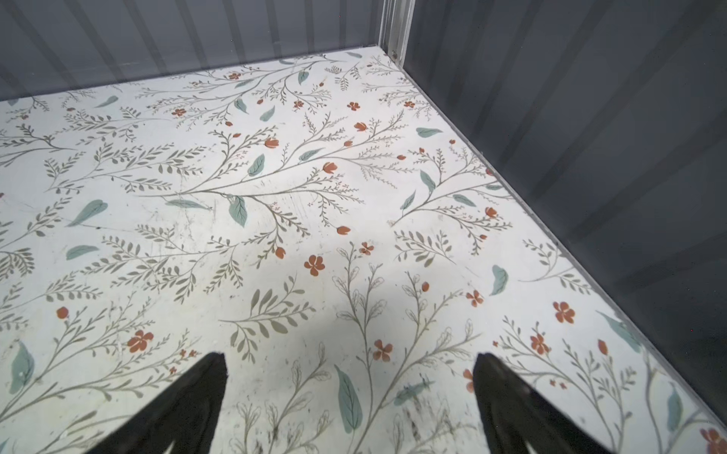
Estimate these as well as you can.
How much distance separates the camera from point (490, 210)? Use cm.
About 24.7 cm from the camera.
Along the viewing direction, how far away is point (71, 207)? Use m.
Maybe 0.229 m.
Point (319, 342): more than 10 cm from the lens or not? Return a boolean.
true
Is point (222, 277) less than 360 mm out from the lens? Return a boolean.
true
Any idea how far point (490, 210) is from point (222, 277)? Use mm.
The distance is about 248 mm.
